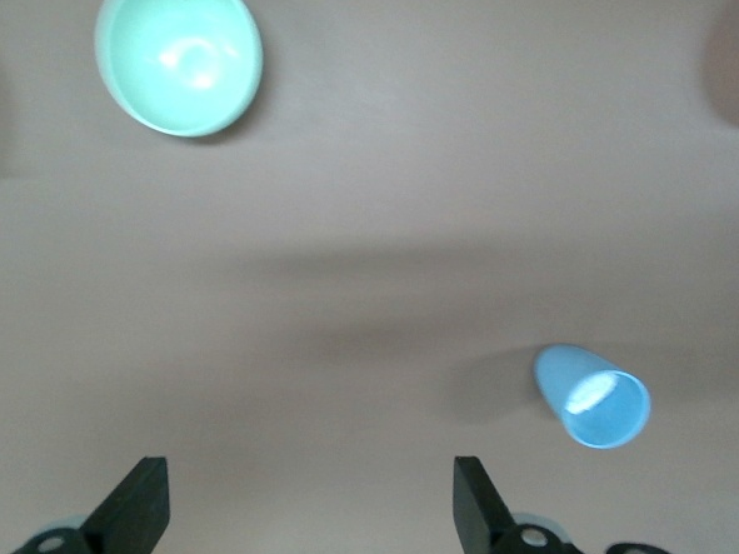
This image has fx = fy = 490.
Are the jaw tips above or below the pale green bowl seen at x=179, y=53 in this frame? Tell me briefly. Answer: In the frame, the jaw tips are below the pale green bowl seen at x=179, y=53.
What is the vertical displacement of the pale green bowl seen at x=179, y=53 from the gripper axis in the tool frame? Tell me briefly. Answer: Around 250 mm up, I think.
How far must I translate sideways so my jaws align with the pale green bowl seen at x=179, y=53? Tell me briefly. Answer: Looks like 141 mm left.
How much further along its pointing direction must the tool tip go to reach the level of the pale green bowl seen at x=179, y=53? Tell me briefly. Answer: 304 mm in the pointing direction.
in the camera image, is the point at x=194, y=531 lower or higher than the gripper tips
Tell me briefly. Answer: The point at x=194, y=531 is lower in the camera image.
